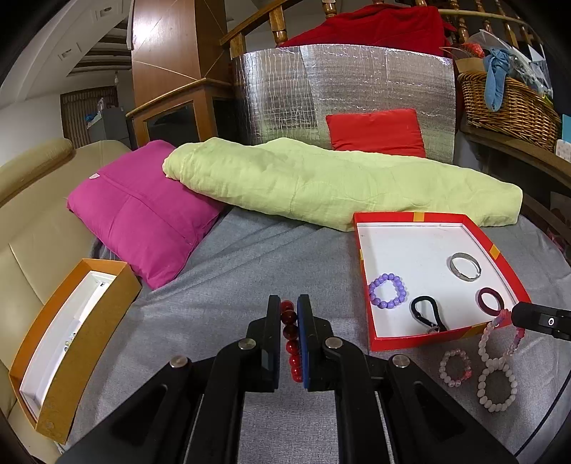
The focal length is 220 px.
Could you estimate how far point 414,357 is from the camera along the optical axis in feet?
0.61

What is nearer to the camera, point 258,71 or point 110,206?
point 110,206

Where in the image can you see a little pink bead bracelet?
[455,368]

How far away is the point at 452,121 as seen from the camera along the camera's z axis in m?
0.65

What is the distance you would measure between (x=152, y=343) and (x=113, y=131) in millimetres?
4433

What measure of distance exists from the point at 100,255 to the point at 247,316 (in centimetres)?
43.7

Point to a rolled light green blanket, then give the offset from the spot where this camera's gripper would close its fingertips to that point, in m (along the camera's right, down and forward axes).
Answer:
(321, 182), offset (0.068, -0.150, 0.259)

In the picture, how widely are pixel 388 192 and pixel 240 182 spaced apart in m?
0.28

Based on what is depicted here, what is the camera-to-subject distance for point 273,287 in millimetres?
309

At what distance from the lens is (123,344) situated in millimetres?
240

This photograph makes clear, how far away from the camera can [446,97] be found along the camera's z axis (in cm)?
59.9

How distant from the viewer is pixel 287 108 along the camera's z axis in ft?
2.73

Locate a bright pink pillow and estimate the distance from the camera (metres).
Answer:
(143, 214), 0.362 metres

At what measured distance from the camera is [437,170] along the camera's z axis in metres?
0.43

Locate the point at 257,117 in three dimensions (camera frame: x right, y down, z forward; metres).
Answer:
(-0.126, -0.579, 0.868)

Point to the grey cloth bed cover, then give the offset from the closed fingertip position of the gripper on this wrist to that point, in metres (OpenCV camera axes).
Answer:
(228, 286), offset (-0.083, 0.027, 0.185)

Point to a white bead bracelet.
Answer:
(498,386)

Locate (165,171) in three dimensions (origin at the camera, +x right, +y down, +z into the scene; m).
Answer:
(-0.259, -0.159, 0.406)

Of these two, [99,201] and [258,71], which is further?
[258,71]

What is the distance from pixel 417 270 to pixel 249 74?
979 millimetres

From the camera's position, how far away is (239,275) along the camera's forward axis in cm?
33.2

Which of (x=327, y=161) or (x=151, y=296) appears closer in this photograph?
(x=151, y=296)
